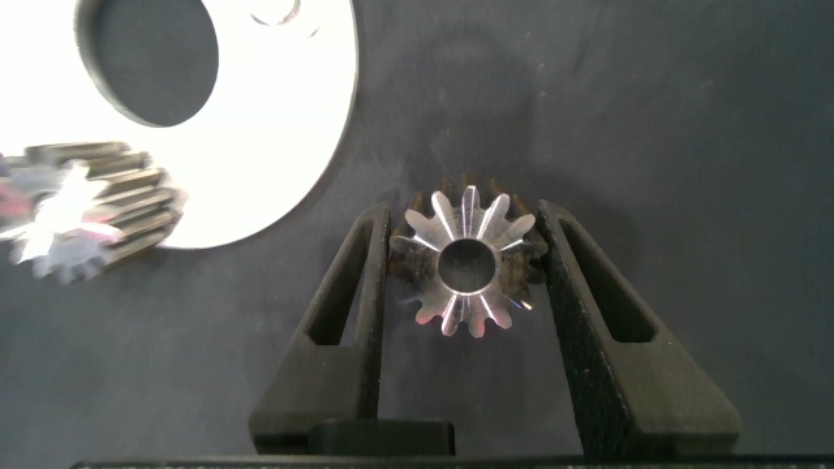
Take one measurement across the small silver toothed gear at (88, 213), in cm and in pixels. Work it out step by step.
Physical size ~ 4.2 cm
Edge pixels: (85, 143), (91, 277)
Size in the image = sqrt((91 - 85)**2 + (277 - 143)**2) = 134 px
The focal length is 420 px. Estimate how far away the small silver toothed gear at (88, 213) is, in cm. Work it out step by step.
Depth = focal length * physical size / size in the image = 420 * 4.2 / 134 = 13.2 cm
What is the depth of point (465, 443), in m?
0.181
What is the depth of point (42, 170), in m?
0.121
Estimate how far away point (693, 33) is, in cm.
12.9
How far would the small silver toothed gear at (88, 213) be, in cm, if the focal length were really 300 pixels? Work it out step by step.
Depth = focal length * physical size / size in the image = 300 * 4.2 / 134 = 9.4 cm
